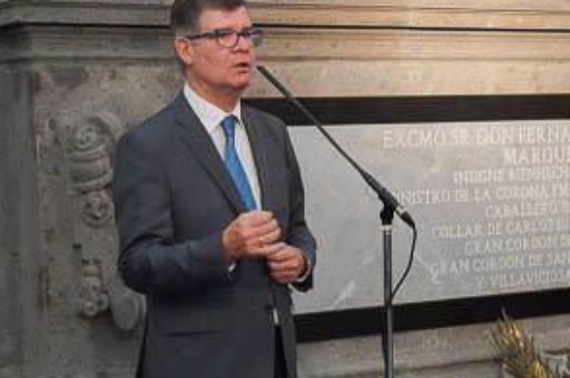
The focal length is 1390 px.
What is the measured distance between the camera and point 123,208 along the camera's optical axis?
308 cm

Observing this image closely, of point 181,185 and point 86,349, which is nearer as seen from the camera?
point 181,185

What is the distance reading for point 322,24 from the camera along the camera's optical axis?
4.56 meters

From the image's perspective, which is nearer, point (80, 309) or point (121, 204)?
point (121, 204)

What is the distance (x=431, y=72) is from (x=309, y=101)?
0.48m

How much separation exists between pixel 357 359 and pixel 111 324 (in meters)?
0.85

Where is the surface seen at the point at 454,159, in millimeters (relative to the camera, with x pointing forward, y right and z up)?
(4831, 588, 102)

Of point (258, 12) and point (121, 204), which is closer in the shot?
point (121, 204)

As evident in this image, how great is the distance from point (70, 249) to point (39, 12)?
720 millimetres

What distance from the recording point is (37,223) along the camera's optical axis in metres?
4.38

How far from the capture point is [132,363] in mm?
4449

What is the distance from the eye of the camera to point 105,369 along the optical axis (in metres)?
4.43

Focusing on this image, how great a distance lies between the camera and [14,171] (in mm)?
4518

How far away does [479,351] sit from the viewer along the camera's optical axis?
16.0 ft

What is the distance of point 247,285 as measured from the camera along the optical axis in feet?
10.2

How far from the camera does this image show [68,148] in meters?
4.29

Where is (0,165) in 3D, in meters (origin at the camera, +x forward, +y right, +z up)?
(4.53, -0.89, 0.07)

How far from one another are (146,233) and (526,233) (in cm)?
228

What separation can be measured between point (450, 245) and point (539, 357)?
0.50 m

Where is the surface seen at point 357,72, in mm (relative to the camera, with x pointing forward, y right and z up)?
(4679, 243, 387)

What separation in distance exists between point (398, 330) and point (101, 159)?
1.19 metres
